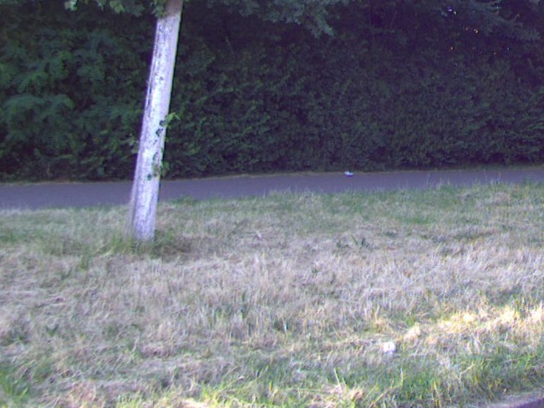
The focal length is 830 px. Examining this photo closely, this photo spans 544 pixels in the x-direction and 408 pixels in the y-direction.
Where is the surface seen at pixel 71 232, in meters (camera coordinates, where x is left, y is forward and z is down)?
(1.85, 8.44, 0.24)

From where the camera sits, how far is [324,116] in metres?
18.6

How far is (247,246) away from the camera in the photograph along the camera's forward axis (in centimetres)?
827

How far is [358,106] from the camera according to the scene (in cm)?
1886

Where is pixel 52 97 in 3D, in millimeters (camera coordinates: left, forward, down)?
(3691, 15122, -1792)

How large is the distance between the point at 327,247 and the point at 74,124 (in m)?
8.56

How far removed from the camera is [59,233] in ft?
27.6

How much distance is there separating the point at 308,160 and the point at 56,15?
237 inches

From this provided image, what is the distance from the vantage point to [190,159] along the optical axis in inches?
680

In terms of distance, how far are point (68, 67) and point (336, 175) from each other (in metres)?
5.58

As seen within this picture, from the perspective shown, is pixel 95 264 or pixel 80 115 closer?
pixel 95 264

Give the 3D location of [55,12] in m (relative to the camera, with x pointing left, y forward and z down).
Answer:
(3.87, 15.92, -3.40)

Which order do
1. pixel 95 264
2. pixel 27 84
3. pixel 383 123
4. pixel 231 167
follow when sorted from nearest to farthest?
pixel 95 264 → pixel 27 84 → pixel 231 167 → pixel 383 123

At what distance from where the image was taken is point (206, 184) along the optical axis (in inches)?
607

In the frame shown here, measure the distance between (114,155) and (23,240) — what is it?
8.34 metres

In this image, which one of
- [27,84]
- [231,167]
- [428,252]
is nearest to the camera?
[428,252]

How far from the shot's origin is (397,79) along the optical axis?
20.1m

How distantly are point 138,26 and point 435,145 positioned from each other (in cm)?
781

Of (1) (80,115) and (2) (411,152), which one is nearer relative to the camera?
(1) (80,115)

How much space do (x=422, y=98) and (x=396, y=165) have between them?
1693 mm

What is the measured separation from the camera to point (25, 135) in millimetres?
15543

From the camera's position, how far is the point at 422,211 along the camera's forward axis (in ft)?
36.4

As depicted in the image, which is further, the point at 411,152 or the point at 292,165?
the point at 411,152
